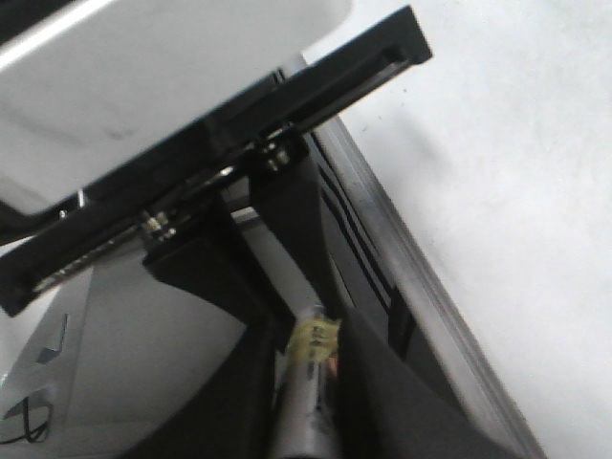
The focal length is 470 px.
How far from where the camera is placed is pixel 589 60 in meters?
0.181

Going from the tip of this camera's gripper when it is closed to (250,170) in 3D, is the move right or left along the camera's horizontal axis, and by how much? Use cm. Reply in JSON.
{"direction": "left", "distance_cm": 1.9}

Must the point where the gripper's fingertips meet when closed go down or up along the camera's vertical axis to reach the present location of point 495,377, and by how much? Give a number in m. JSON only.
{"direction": "down", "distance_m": 0.032}

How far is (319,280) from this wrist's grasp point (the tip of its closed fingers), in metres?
0.040

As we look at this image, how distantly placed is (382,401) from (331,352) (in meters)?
0.053

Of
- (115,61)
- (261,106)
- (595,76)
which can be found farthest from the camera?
(595,76)

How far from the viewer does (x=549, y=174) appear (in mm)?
186

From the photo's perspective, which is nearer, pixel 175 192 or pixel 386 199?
pixel 175 192

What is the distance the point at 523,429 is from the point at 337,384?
0.112m

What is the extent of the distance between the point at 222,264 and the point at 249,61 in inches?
3.34

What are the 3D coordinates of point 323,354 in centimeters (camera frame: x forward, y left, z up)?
(12.5, -0.4, -3.6)

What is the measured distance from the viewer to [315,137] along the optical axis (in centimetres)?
29.4

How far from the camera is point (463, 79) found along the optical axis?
0.731 feet

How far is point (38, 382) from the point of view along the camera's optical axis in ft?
1.335

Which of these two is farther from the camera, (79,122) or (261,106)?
(261,106)

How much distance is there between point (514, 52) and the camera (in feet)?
0.673

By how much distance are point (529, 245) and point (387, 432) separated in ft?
0.477

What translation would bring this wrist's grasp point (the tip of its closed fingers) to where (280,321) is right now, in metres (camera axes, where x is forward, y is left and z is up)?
(0.047, 0.011, -0.004)

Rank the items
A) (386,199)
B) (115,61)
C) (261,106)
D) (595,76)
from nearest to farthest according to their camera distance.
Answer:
1. (115,61)
2. (261,106)
3. (595,76)
4. (386,199)

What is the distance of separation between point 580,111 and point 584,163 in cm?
2.0

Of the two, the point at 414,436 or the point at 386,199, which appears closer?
the point at 414,436

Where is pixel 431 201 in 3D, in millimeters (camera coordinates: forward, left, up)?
(226, -59, 9)

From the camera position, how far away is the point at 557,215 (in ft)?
0.596

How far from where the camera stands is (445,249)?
8.55 inches

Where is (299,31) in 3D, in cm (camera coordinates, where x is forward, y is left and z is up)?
(7.3, 0.2, 2.9)

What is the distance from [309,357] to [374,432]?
5.7 centimetres

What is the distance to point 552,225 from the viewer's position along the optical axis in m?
0.183
